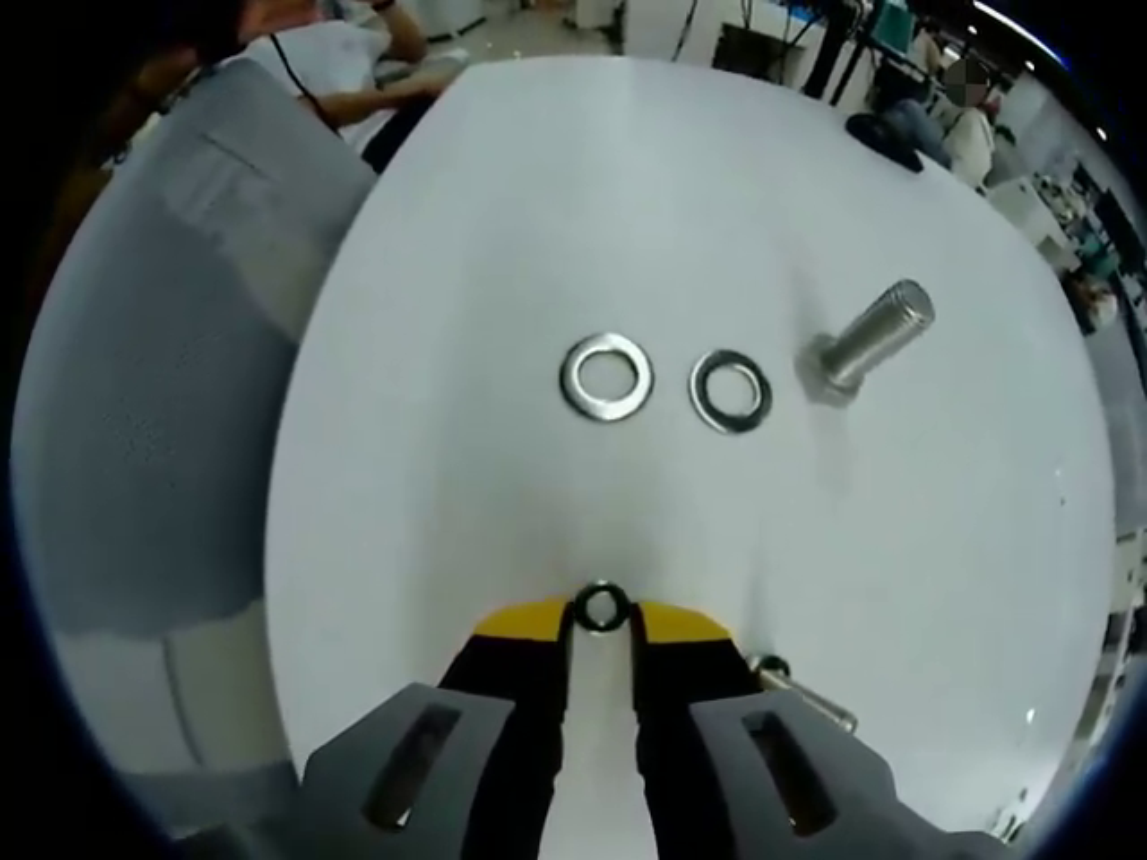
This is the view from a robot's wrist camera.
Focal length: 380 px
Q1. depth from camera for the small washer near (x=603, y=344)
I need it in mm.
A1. 147mm.

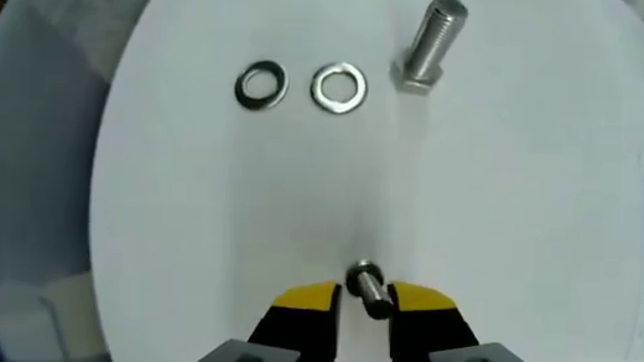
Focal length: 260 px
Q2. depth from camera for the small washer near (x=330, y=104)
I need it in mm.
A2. 153mm.

